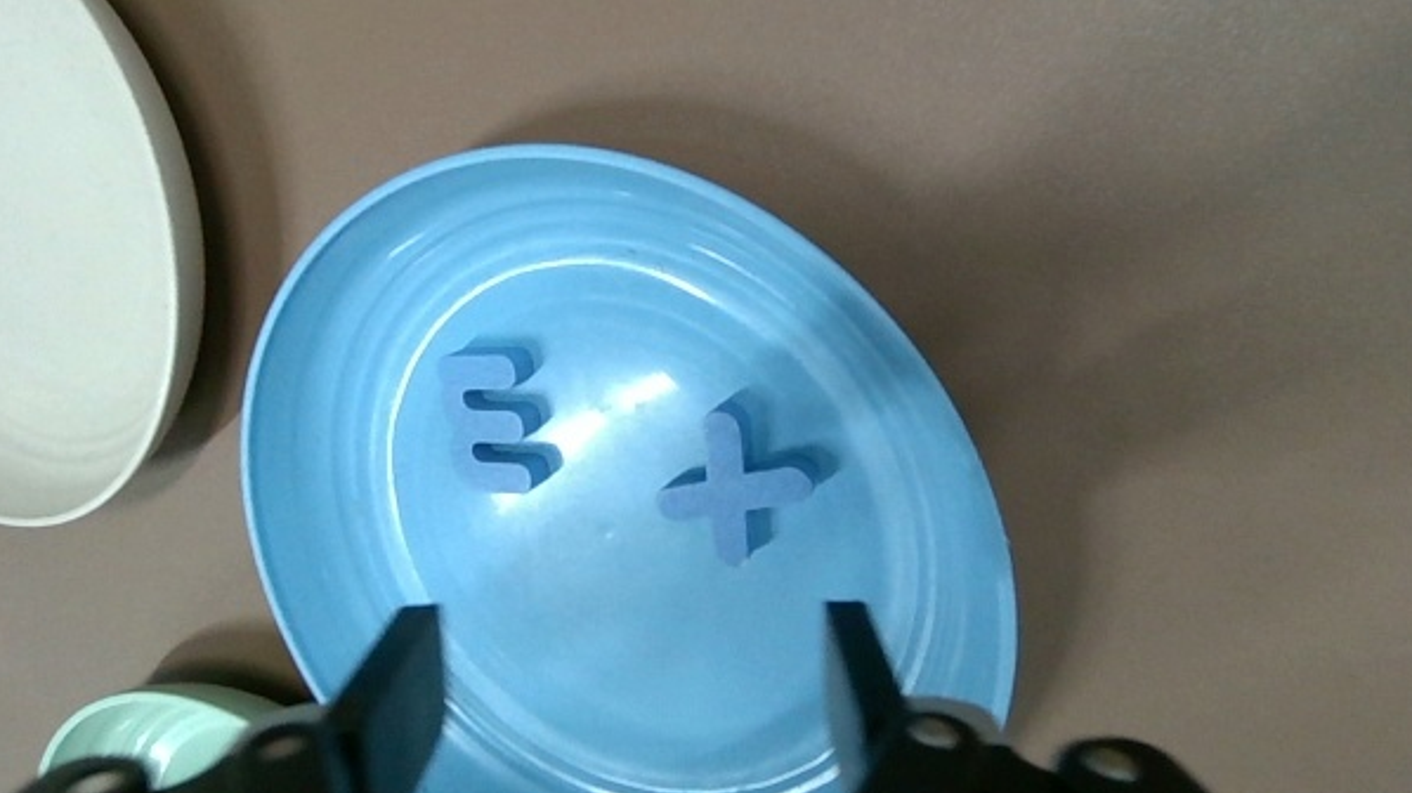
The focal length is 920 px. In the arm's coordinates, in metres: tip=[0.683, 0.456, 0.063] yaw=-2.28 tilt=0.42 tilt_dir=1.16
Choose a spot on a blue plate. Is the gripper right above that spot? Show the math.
Blue plate: at (338, 348)
Going straight down, the gripper lands at: (729, 521)
Error right in the picture ≈ -0.107 m
Error up in the picture ≈ 0.031 m
Picture right, in the arm's axes = (cos(yaw), sin(yaw)) = (cos(-2.28), sin(-2.28)) = (-0.651, -0.759)
Picture up, in the arm's axes = (-sin(yaw), cos(yaw)) = (0.759, -0.651)
Move = error right · picture right + error up · picture up = -0.107 · (-0.651, -0.759) + 0.031 · (0.759, -0.651) = (0.093, 0.061) m
Target = tip + move = (0.683, 0.456) + (0.093, 0.061) = (0.776, 0.517) m
Length of the move = √(0.093² + 0.061²) = 0.111 m
Lined up (within 0.02 m)? 0.111 ≥ 0.02, so no
